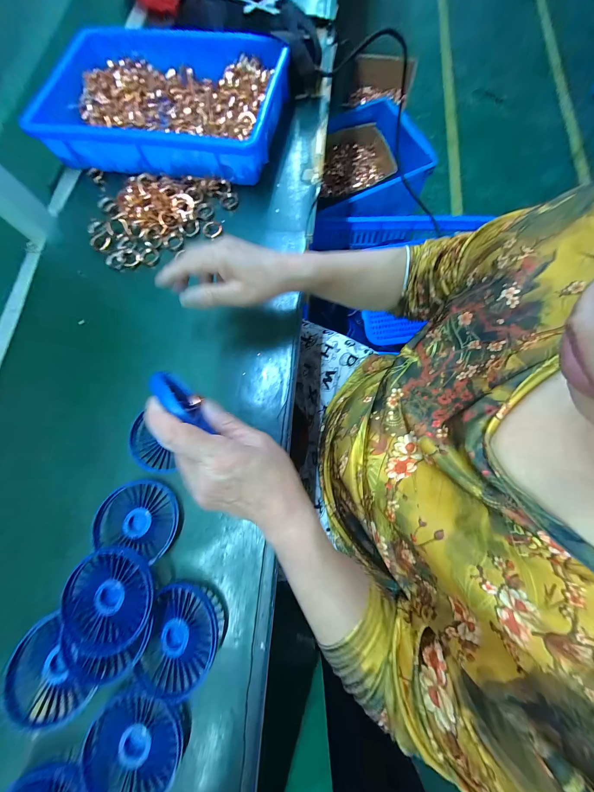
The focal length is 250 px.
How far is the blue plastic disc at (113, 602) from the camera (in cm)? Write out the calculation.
Opposite edges: (107, 548), (107, 656)
Physical size ≈ 10.8 cm
Size in pixels = 656 - 548 = 108 px
Depth = focal length × physical size / size in pixels = 250 × 10.8 / 108 = 25.0 cm
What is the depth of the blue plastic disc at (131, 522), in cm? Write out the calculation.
Opposite edges: (93, 522), (180, 522)
Physical size ≈ 9.6 cm
Size in pixels = 180 - 93 = 87 px
Depth = focal length × physical size / size in pixels = 250 × 9.6 / 87 = 27.6 cm
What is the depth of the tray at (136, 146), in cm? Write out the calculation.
Opposite edges: (33, 99), (279, 122)
Physical size ≈ 38.1 cm
Size in pixels = √((279 - 33)² + (122 - 99)²) = 247 px
Depth = focal length × physical size / size in pixels = 250 × 38.1 / 247 = 38.6 cm
